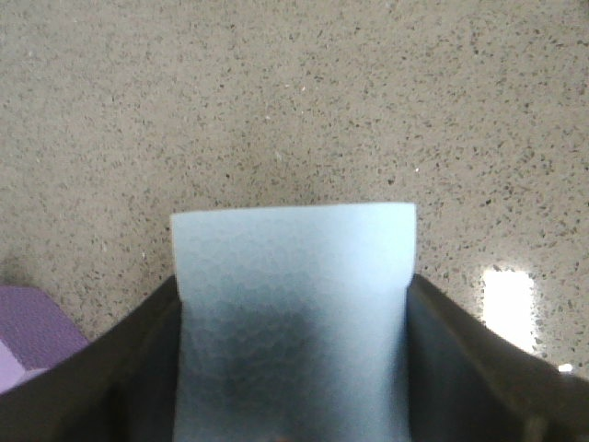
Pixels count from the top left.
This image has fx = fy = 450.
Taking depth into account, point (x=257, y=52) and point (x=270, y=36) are 13 millimeters apart.
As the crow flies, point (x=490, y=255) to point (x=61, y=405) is 212 millimeters.
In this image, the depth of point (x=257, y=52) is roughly 283 millimeters.
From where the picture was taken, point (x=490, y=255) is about 229 millimeters away.
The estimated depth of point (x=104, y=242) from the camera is 267 millimeters.
